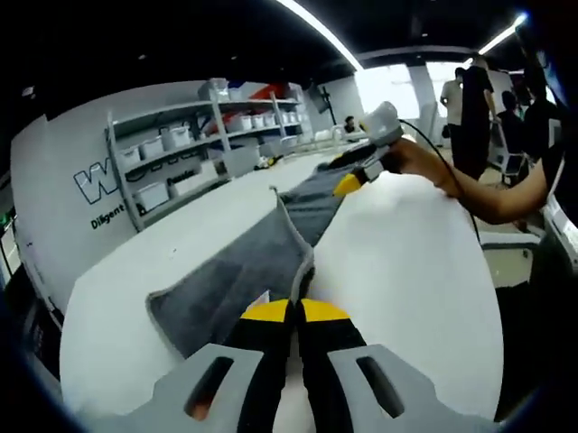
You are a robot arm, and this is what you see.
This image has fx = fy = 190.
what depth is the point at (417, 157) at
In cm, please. Somewhere near 29.3 cm.
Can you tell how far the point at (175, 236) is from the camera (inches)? Close to 20.3 in.
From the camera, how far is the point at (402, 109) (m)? Around 4.362 m.
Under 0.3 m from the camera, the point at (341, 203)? nope
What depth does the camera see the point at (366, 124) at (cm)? It's 31.0 cm away.
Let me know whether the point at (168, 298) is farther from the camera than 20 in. nope
